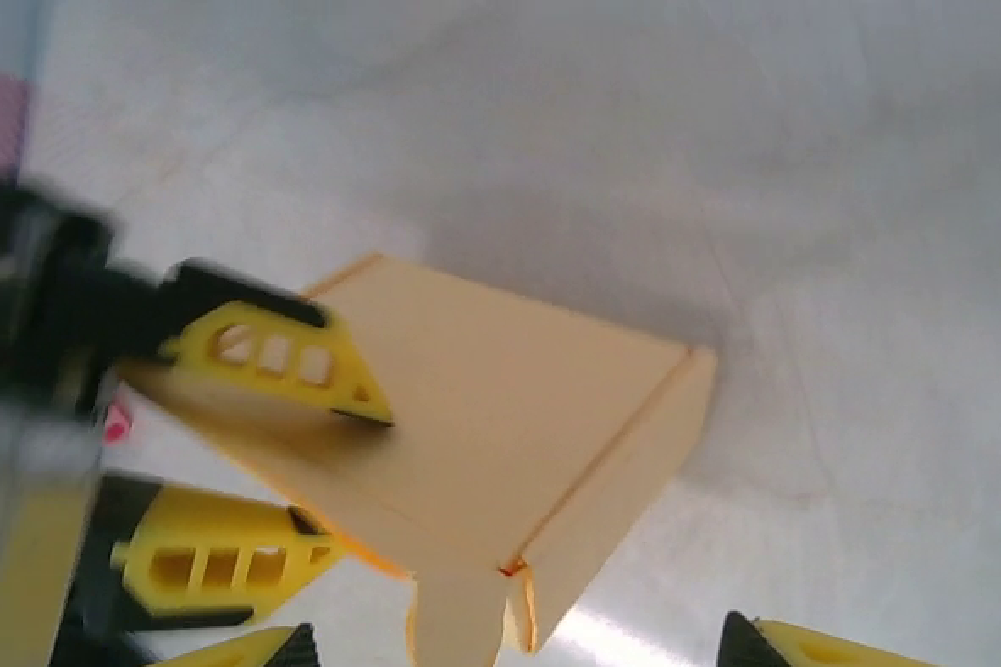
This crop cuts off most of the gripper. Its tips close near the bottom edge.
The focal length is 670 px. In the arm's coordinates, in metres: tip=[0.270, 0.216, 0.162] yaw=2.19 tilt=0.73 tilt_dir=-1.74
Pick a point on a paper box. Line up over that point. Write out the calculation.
Paper box: at (546, 418)
Where the gripper would land: (764, 523)
Offset right in the picture ≈ -0.045 m
Offset up in the picture ≈ 0.036 m
Picture right, in the arm's axes = (cos(yaw), sin(yaw)) = (cos(2.19), sin(2.19)) = (-0.580, 0.814)
Picture up, in the arm's axes = (-sin(yaw), cos(yaw)) = (-0.814, -0.580)
Move = offset right * picture right + offset up * picture up = -0.045 * (-0.580, 0.814) + 0.036 * (-0.814, -0.580) = (-0.003, -0.058) m
Goal = tip + move = (0.270, 0.216) + (-0.003, -0.058) = (0.267, 0.158) m
Distance to move = sqrt((-0.003)^2 + (-0.058)^2) = 0.058 m
Already lined up (within 0.02 m)? 0.058 >= 0.02, so no
